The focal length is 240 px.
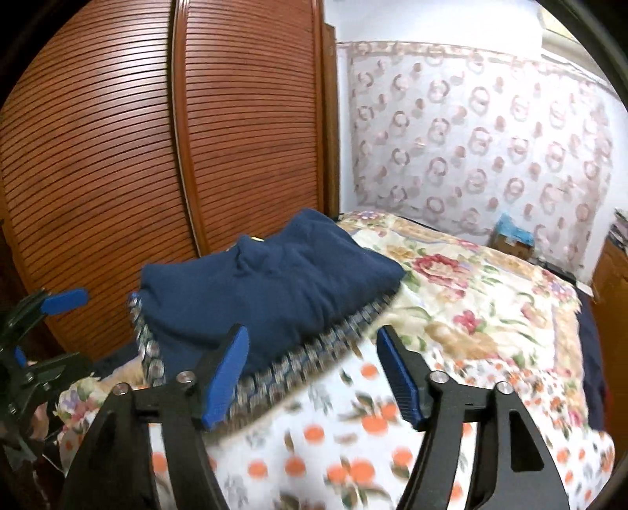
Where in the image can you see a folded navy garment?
(267, 283)

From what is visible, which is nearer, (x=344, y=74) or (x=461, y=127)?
(x=461, y=127)

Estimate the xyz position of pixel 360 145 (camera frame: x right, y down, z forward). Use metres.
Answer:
(0.377, -0.966, 1.741)

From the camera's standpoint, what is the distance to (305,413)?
0.260 metres

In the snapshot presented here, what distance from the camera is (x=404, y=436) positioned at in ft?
0.723

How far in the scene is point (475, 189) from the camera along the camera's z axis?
133.1 cm

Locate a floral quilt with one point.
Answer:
[483,297]

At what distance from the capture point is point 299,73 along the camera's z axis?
33.57 inches

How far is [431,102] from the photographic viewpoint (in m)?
1.246

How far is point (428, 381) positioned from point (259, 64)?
105.0 centimetres

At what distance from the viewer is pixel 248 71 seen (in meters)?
0.671

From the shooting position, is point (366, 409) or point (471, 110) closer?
point (366, 409)

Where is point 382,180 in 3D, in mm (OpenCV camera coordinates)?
(542, -680, 1763)

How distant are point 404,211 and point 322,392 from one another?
173.0 centimetres

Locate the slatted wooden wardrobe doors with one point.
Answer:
[117, 157]

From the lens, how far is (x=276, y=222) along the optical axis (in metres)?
1.103

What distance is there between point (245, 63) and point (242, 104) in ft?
0.571

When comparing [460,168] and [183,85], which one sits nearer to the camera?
[183,85]

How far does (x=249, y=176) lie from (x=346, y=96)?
1323 mm

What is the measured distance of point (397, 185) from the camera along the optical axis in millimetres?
1703
